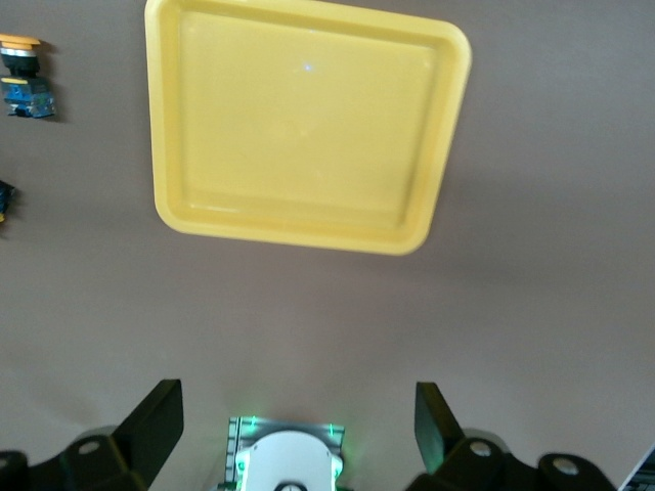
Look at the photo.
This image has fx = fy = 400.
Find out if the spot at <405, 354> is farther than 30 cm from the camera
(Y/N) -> Y.
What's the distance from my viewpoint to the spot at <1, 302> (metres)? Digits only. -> 0.544
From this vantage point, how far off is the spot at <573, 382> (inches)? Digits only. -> 25.4
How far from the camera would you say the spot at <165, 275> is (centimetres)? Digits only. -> 53.6
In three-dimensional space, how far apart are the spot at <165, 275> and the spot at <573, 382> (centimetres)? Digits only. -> 66.0
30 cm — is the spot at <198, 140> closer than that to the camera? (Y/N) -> N.
